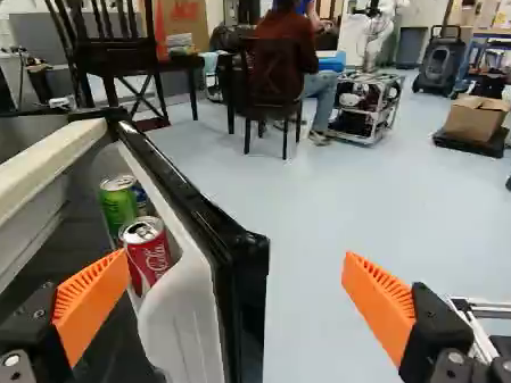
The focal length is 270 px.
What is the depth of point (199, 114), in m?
3.564
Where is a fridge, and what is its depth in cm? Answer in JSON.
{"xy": [6, 200], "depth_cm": 27.4}
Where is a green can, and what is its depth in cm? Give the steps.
Position in the image: (115, 190)
Endpoints: (102, 207), (136, 206)
Size in pixels = sqrt((136 - 102)^2 + (207 - 206)^2) = 34 px
True size: about 4.8 cm
Depth = focal length * true size / size in pixels = 270 * 4.8 / 34 = 38.1 cm
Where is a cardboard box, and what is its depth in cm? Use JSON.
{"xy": [476, 118], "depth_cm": 231.8}
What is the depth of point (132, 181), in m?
0.402
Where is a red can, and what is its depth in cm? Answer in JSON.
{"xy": [142, 235], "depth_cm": 32.0}
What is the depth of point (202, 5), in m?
2.484
